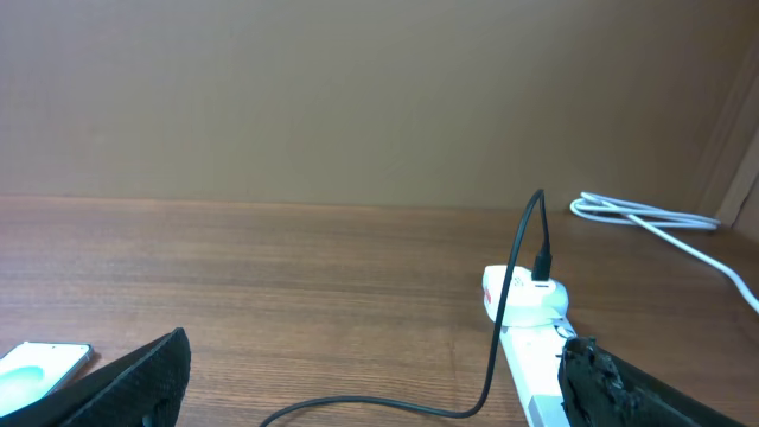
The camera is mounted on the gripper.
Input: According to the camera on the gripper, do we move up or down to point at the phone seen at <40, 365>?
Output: down
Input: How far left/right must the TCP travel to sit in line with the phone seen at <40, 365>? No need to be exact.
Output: left: 28 centimetres
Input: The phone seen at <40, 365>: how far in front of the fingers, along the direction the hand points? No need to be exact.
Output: approximately 16 centimetres
